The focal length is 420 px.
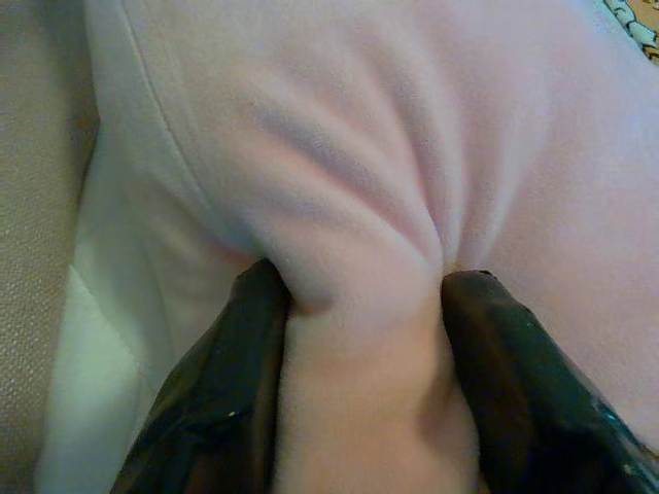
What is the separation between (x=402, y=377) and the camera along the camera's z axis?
7.4 centimetres

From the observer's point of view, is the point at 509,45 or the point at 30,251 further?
the point at 30,251

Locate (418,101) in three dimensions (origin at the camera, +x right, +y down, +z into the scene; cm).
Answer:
(1.9, -3.2, 9.2)

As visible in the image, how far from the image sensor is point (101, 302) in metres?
0.155

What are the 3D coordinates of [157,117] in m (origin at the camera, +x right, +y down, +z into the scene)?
(-0.037, -0.028, 0.090)

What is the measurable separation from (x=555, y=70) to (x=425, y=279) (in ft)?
0.219

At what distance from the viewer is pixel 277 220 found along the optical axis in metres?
0.080

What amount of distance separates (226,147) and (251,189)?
0.010m

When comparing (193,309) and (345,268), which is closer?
(345,268)

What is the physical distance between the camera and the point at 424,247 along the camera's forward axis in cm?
8.8

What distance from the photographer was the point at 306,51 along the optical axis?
0.086 metres

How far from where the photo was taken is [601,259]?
10.2 cm

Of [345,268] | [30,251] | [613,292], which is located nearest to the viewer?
[345,268]

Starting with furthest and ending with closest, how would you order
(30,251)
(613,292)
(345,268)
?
(30,251), (613,292), (345,268)

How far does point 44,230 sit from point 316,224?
4.84 inches

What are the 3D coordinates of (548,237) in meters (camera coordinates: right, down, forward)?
(0.052, -0.003, 0.101)

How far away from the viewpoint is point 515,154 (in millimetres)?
99

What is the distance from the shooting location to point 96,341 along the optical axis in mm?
149

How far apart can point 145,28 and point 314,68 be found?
0.038 meters

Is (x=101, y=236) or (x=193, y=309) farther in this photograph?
(x=101, y=236)

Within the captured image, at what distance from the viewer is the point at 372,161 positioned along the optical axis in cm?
8.5

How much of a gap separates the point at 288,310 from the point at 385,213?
0.027 meters

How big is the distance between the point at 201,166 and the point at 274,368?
1.72 inches
